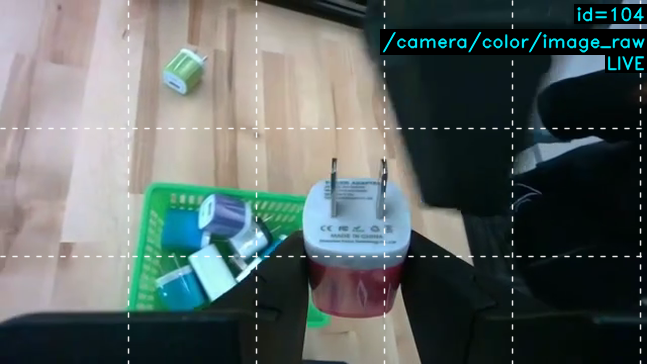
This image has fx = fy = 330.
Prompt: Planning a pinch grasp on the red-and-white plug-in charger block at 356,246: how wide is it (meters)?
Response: 0.027 meters.

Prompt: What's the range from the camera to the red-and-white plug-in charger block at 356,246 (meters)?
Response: 0.081 meters.

